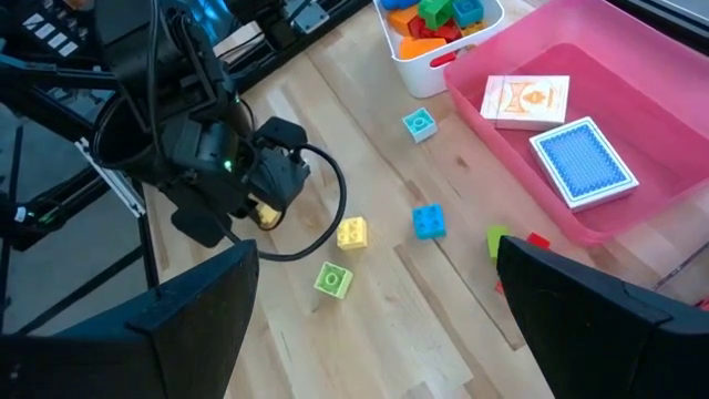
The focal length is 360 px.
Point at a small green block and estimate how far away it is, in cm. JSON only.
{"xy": [334, 280], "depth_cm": 42.0}
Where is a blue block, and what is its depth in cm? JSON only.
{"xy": [429, 222], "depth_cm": 40.3}
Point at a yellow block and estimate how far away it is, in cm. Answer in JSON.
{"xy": [352, 226], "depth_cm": 43.5}
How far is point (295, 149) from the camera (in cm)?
42.3
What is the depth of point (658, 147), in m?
0.37
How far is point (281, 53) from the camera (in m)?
0.64
